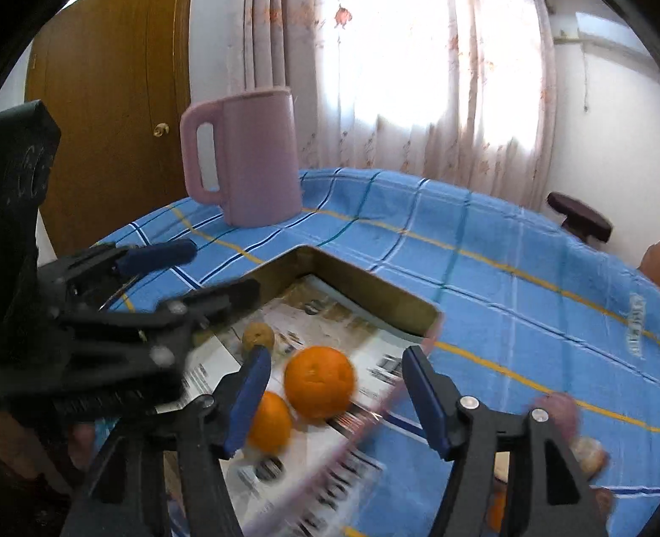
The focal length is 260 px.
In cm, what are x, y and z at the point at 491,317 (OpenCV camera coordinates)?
(15.7, 4.5, 21.4)

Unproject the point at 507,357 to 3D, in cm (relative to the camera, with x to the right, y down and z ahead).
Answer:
(15.1, 7.4, 17.3)

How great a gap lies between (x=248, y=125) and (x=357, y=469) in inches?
15.55

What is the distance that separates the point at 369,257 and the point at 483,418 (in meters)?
0.256

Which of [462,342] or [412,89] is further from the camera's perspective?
[412,89]

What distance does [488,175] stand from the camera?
53.41 inches

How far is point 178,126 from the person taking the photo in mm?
771

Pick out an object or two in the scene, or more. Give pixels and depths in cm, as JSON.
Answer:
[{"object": "large orange", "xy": [320, 382], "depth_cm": 13.6}, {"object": "kiwi", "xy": [257, 336], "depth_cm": 18.8}, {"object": "tray", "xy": [374, 287], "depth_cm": 20.7}]

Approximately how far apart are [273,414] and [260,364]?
47 mm

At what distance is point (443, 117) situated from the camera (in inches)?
41.75

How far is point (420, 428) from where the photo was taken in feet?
0.456

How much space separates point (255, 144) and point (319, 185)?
0.155m

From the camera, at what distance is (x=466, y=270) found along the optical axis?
276mm

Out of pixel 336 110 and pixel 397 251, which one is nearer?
pixel 397 251

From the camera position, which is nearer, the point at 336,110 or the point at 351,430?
the point at 351,430

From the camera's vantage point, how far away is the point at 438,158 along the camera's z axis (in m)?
1.183

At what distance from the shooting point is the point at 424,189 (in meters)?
0.358

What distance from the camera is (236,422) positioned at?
2.60 inches
